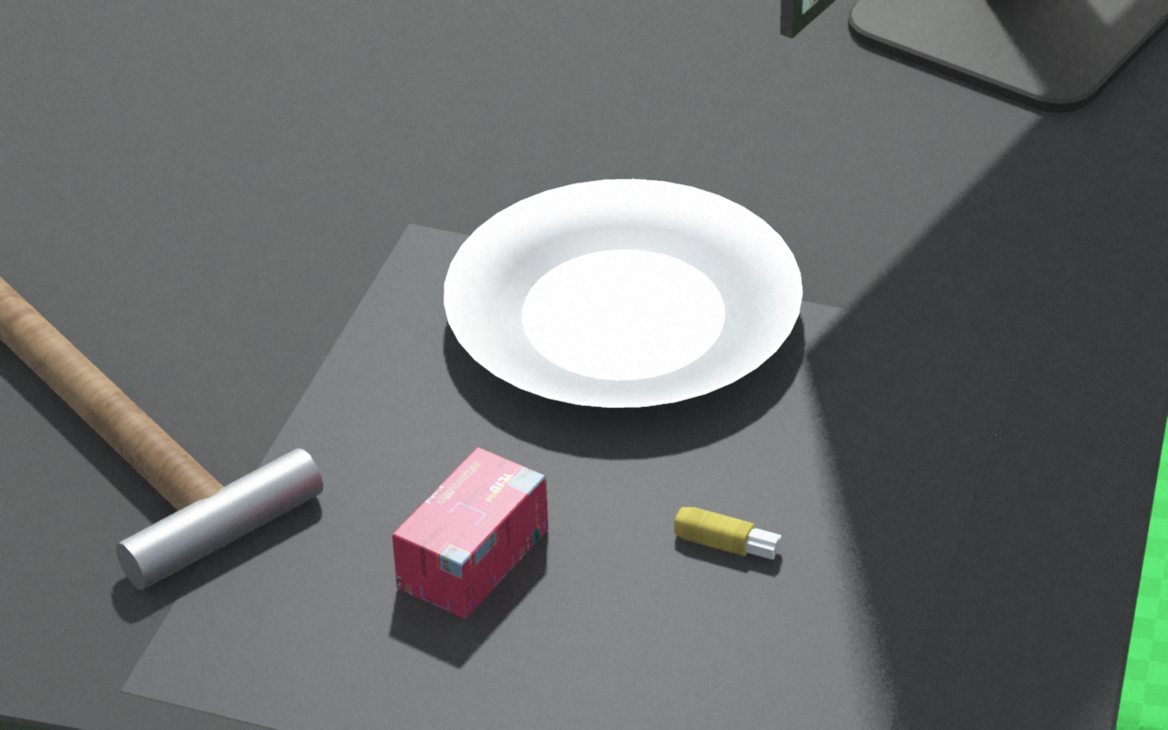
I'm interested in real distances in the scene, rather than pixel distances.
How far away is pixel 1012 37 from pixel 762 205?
0.724 feet

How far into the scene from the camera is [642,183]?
5.803ft

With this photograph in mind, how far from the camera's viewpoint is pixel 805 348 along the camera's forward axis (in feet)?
5.541

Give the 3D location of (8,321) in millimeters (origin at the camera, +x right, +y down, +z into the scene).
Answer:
(-317, -24, 1687)

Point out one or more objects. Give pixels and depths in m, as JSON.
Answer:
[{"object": "plate", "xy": [622, 293], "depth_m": 1.722}, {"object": "plug", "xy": [724, 533], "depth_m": 1.560}]

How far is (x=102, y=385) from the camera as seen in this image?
1.641 meters

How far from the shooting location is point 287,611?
154.4cm

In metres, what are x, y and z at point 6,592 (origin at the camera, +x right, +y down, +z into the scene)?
(-0.294, 0.116, 1.560)

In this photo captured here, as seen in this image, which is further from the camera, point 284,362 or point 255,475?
point 284,362

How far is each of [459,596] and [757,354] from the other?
235 mm

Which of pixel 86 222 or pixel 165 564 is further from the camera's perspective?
pixel 86 222

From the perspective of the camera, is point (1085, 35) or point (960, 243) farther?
point (1085, 35)

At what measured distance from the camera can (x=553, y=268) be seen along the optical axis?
174.0cm

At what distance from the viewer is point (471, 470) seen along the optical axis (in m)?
1.563

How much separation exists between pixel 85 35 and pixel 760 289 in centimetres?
50.1

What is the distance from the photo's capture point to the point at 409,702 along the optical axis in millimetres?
1496

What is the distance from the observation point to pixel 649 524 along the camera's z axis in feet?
5.204

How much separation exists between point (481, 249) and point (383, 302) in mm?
63
